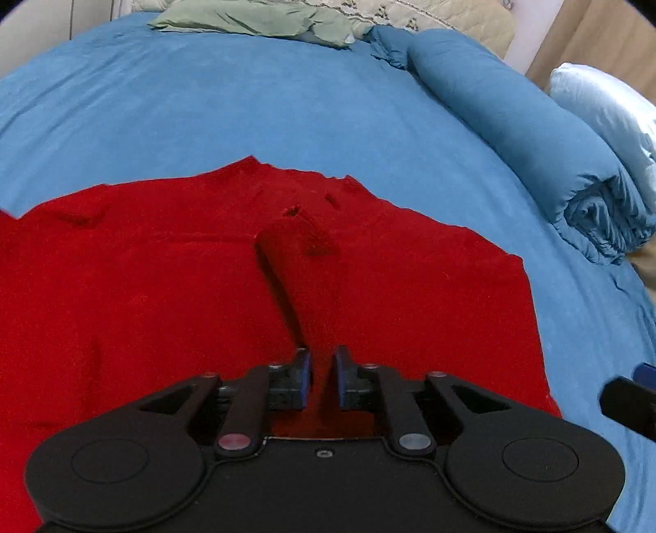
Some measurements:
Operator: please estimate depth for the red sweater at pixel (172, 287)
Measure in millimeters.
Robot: About 167 millimeters from the camera.
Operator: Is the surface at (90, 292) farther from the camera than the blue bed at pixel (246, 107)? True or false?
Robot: false
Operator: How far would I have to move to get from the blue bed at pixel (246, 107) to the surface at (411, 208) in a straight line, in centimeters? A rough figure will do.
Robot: I get 26 centimeters.
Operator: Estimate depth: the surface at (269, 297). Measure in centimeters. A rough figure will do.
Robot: It's about 18 centimeters away.
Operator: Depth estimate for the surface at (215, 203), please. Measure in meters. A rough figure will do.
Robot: The surface at (215, 203) sits about 0.23 meters away.
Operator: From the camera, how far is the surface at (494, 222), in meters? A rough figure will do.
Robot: Somewhere near 0.35 meters.
